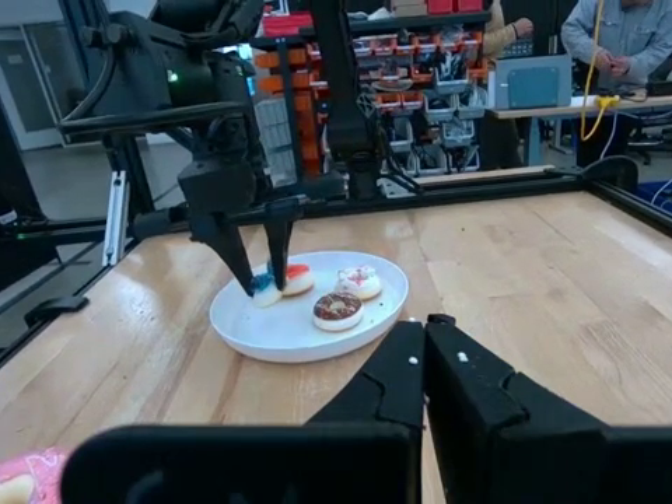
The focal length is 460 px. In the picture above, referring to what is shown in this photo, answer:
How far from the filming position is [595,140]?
233.9 centimetres

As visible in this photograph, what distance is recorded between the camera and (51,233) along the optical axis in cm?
77.6

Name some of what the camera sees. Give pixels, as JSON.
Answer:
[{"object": "person", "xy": [619, 42]}]

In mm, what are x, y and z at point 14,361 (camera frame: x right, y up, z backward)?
(-302, -104, -454)

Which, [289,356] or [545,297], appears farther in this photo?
[545,297]

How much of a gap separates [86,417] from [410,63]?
2218 mm

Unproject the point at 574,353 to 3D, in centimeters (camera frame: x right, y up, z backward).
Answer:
(19.3, -8.2, -34.8)

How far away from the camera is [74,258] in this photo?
9.398 ft

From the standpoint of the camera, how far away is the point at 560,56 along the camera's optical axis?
80.56 inches

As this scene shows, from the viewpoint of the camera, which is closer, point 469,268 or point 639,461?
point 639,461

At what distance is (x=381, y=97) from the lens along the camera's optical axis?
2.27 m

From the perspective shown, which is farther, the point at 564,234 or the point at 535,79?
the point at 535,79

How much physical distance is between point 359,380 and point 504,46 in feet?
8.22

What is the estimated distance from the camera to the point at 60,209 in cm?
325.6

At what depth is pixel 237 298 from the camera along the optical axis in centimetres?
48.6

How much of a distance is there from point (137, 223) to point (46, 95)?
17.419ft

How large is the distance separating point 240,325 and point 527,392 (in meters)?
0.41

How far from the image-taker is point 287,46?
2553 mm
